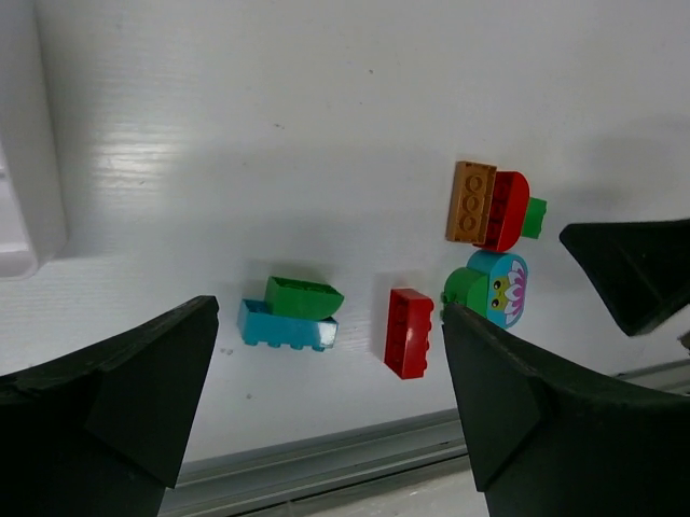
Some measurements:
> Given the green brick located at (295,298), is the orange-brown brick located at (472,183) left or right of it in the image?
right
> The green brick located at (295,298) stays where it is. Does the orange-brown brick located at (472,183) need to move up or down in the image to get there?
down
> Would the gripper's fingertips be past the orange-brown brick located at (472,183) after a 30 centimetres push forward? Yes or no?
yes
